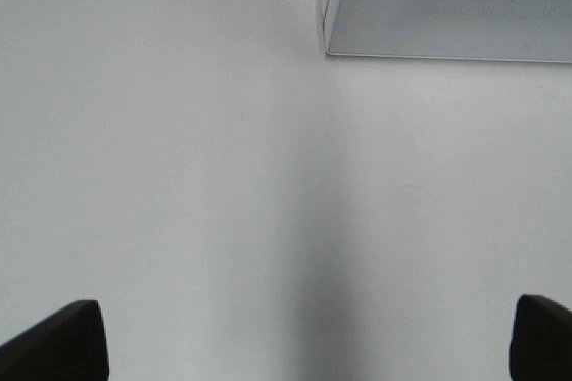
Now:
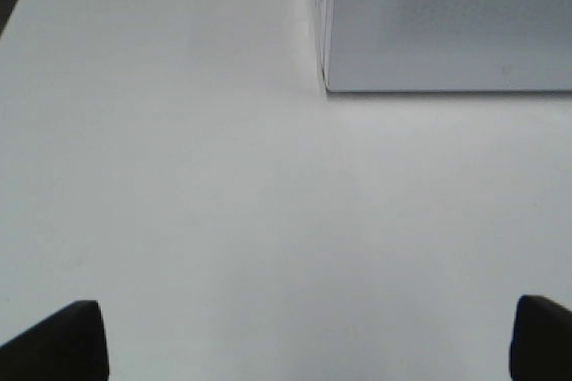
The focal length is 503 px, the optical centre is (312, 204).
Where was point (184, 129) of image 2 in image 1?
[171, 94]
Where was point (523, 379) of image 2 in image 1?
on the gripper
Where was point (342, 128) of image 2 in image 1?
[340, 98]
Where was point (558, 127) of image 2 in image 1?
[561, 103]
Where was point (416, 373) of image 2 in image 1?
[391, 364]
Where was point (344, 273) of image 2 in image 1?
[335, 268]
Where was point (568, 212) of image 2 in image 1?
[550, 207]
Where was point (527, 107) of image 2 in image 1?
[535, 77]
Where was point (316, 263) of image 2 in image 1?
[308, 257]
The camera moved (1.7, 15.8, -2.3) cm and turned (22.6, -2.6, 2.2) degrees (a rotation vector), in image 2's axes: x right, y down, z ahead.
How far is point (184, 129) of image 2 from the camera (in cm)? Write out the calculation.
Same point in image 1: (171, 94)
Lens distortion: small
With the camera's turn undone = (171, 94) rotated by (-22.6, 2.6, -2.2) degrees = (196, 300)
Disparity in y = 300 − 129 = 171 px
Pixels from centre = 300 − 204 = 96 px
Depth = (focal length × move down − pixels from centre × move ahead) / disparity = (503 × 15.8 − 96 × (-2.3)) / 171 = (7947.4 − (-220.8)) / 171 = 8168.2 / 171 = 47.8 cm
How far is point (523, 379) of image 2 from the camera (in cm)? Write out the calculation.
Same point in image 1: it moves with the camera, so can't triangulate
Depth by eye ≈ 11.7 cm
